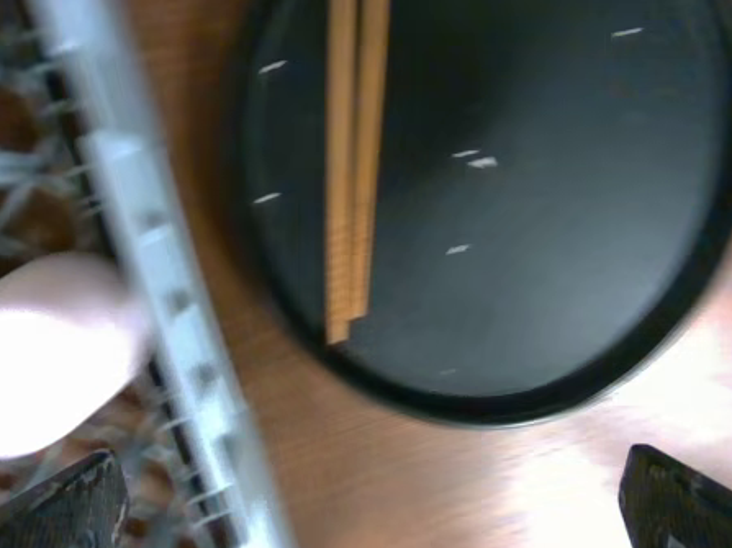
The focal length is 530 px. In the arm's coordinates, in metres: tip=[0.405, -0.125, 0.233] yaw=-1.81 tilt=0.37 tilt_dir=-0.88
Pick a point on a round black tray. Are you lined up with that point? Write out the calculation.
Round black tray: pixel (564, 159)
Going straight down, the gripper lands at: (287, 284)
Error right in the picture ≈ 0.183 m
Error up in the picture ≈ 0.080 m
Picture right, in the arm's axes = (cos(yaw), sin(yaw)) = (cos(-1.81), sin(-1.81)) = (-0.237, -0.972)
Picture up, in the arm's axes = (-sin(yaw), cos(yaw)) = (0.972, -0.237)
Move = error right * picture right + error up * picture up = 0.183 * (-0.237, -0.972) + 0.080 * (0.972, -0.237) = (0.034, -0.197) m
Goal = tip + move = (0.405, -0.125) + (0.034, -0.197) = (0.439, -0.322) m
Distance to move = sqrt(0.034^2 + (-0.197)^2) = 0.200 m
Lined up (within 0.02 m)? 0.200 >= 0.02, so no
